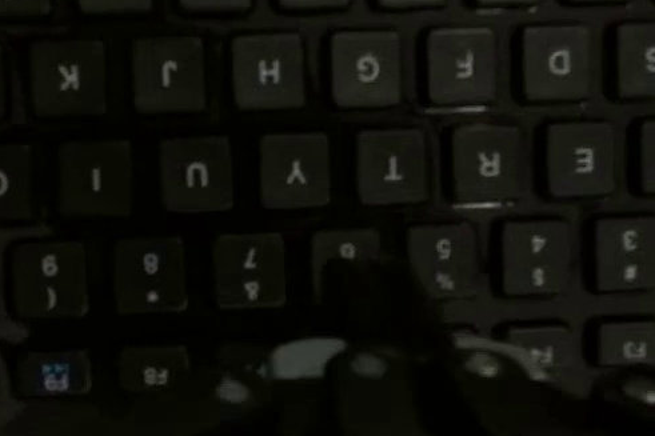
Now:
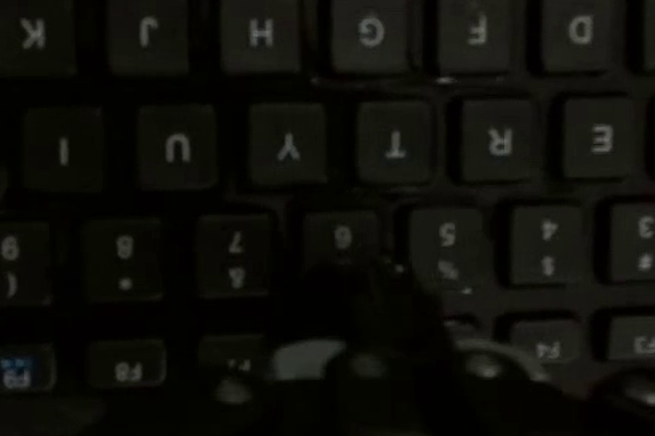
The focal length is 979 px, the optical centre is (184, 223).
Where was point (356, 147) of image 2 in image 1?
[358, 171]
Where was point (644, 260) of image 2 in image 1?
[630, 271]
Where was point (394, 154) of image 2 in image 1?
[392, 177]
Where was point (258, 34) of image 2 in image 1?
[266, 73]
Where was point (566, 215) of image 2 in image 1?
[553, 230]
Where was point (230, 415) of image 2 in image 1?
on the gripper
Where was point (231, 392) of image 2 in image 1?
on the gripper
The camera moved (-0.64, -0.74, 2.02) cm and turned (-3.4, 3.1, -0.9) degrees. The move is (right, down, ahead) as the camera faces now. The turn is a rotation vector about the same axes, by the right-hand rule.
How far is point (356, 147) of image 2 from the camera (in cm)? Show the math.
Match in image 1: (358, 171)
Lens distortion: small
Without the rotation = (358, 171) rotated by (3.4, -3.1, 0.9) degrees = (306, 115)
Parallax in x = 306 − 356 = -50 px
Pixels from centre = 306 − 184 = 122 px
Depth = (focal length × move right − pixels from centre × move ahead) / parallax = (979 × (-0.64) − 122 × 2.02) / (-50) = (-626.56 − 246.44) / (-50) = -873 / (-50) = 17.5 cm
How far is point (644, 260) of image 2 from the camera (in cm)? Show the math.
Match in image 1: (630, 271)
Lens distortion: small
Without the rotation = (630, 271) rotated by (3.4, -3.1, 0.9) degrees = (567, 219)
Parallax in x = 567 − 644 = -77 px
Pixels from centre = 567 − 184 = 383 px
Depth = (focal length × move right − pixels from centre × move ahead) / parallax = (979 × (-0.64) − 383 × 2.02) / (-77) = (-626.56 − 773.66) / (-77) = -1400.22 / (-77) = 18.2 cm
